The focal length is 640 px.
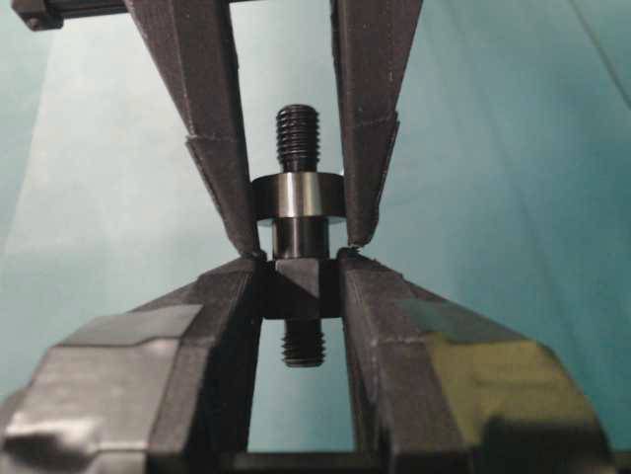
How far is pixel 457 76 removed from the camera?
0.358 m

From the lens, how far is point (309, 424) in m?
0.261

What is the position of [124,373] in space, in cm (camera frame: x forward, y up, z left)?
(7.3, -1.5, 2.1)

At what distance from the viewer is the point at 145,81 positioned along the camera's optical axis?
404 mm

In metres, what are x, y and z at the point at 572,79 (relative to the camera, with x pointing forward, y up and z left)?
(0.341, 0.089, -0.139)

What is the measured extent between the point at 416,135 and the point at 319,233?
0.190 metres

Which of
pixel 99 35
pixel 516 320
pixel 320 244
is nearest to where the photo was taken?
pixel 320 244

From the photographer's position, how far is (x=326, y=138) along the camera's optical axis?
349mm

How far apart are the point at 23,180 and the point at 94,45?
0.120 metres

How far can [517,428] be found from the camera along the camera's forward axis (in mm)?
67

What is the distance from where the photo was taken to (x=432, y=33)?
383 mm

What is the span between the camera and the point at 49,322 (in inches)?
12.25

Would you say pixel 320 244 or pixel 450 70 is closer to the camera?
pixel 320 244

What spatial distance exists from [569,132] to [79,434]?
0.307 m

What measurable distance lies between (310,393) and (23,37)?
355 millimetres

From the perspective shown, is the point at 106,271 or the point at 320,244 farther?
the point at 106,271

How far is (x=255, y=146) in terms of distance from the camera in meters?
0.355

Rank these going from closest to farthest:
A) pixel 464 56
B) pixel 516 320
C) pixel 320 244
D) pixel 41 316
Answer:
1. pixel 320 244
2. pixel 516 320
3. pixel 41 316
4. pixel 464 56

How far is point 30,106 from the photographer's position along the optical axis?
16.16 inches

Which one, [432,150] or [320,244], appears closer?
[320,244]

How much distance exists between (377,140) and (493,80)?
24.3 cm

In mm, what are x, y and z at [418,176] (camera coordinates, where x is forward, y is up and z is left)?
(324, 35, -54)

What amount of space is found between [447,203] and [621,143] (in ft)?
0.295
